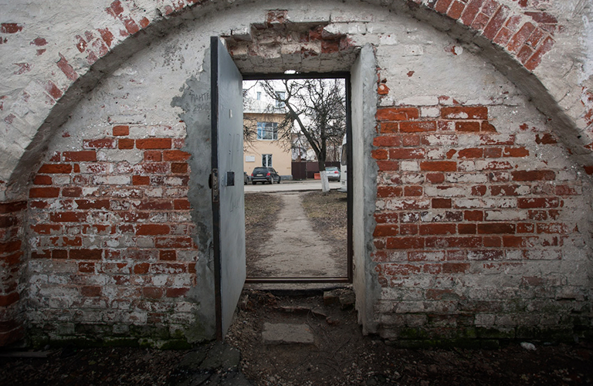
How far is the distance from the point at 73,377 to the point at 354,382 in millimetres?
1825

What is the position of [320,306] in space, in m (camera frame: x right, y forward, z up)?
(0.23, 2.79, -1.08)

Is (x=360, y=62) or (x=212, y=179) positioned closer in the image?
(x=212, y=179)

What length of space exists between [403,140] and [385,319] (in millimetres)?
1303

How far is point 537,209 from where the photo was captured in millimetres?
2076

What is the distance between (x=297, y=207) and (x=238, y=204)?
269 inches

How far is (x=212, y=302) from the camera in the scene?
216cm

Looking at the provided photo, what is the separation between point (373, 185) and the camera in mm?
2111

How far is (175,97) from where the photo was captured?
7.02 ft

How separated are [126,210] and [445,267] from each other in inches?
92.9

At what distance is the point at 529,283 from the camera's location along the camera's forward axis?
2088 millimetres

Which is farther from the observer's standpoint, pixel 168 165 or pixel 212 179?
pixel 168 165

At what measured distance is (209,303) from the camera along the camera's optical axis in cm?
215

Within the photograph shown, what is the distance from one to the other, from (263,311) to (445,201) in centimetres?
184

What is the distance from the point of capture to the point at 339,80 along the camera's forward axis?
11.9 metres

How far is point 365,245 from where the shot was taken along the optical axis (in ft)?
6.99

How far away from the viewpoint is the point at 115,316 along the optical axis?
2.17 m

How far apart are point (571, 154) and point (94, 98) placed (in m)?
3.44

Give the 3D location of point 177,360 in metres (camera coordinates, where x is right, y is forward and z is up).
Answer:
(-0.83, 2.04, -1.17)

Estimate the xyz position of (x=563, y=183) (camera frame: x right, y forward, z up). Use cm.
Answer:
(188, 206, 7)

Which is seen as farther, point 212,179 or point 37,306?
point 37,306
